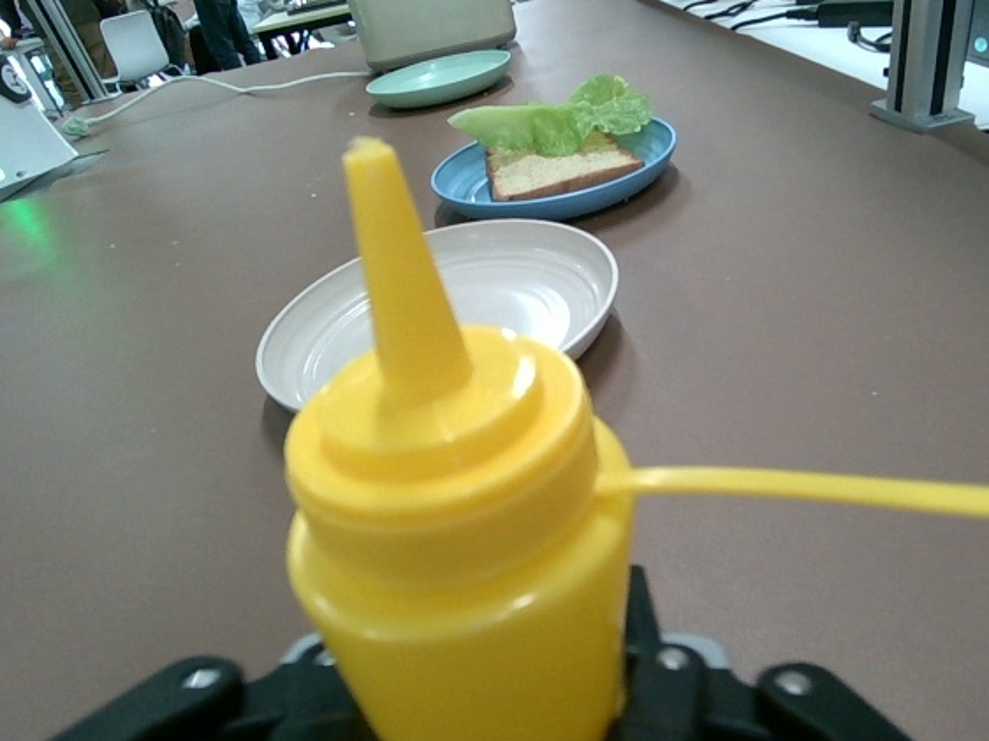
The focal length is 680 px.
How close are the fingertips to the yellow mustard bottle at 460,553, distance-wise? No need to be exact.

9 cm

